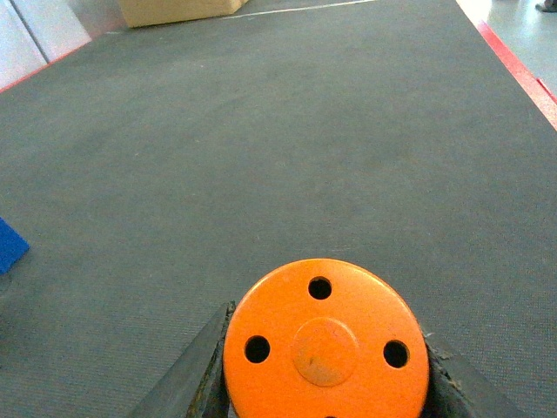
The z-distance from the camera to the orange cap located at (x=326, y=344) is 0.07m.
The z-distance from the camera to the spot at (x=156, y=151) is 0.58m.
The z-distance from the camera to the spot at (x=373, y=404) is 0.07m.
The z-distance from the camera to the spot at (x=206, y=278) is 0.35m.
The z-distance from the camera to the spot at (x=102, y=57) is 1.13m.
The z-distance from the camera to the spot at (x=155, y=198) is 0.48m.
